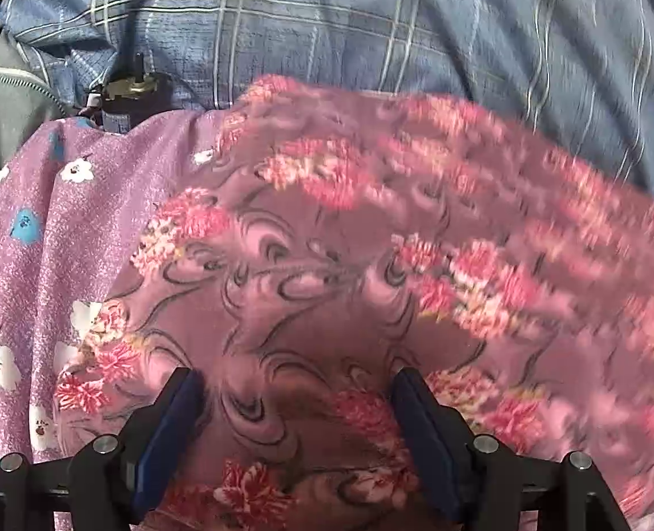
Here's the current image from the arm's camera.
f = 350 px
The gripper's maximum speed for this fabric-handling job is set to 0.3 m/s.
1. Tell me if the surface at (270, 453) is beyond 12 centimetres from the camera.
no
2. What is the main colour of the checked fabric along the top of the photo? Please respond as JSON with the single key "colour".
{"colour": "blue"}
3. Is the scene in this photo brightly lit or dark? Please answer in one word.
Bright
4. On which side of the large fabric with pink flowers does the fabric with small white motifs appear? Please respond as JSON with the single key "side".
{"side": "left"}
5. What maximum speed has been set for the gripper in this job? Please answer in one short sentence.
The maximum gripper speed is set to 0.3 m/s.
